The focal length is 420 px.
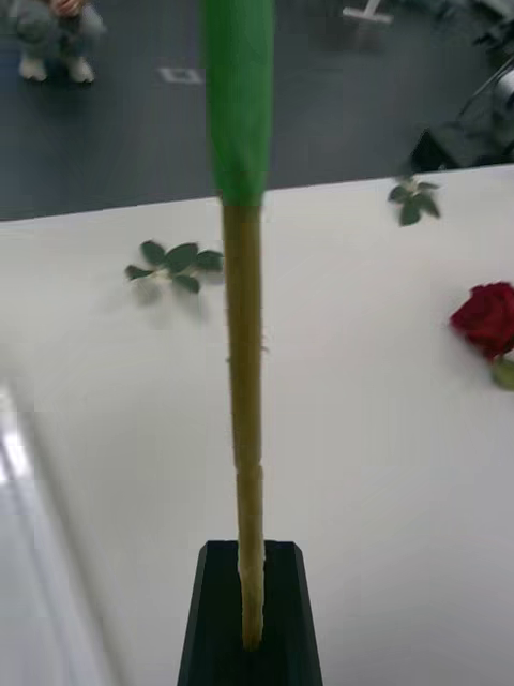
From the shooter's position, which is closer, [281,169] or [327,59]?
[281,169]

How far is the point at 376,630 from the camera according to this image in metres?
0.318

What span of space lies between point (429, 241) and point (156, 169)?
1.491 meters

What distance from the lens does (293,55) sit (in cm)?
297.3

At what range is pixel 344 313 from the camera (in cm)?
50.6

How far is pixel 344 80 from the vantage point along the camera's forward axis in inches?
115.88

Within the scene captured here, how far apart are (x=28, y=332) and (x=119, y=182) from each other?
1523mm

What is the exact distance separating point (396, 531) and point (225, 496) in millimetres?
156

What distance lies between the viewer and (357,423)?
0.420 meters

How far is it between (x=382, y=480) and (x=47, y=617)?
0.286 m

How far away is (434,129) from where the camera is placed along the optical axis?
7.808 feet

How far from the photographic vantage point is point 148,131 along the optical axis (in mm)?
1963

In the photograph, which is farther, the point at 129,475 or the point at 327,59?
the point at 327,59

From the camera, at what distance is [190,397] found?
1.277 ft

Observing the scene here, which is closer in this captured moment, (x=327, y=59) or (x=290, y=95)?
(x=290, y=95)

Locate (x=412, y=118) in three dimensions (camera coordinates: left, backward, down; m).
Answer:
(-1.097, -2.887, -1.562)

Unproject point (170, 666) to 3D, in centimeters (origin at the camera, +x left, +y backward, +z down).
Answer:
(5.5, -27.4, 21.3)
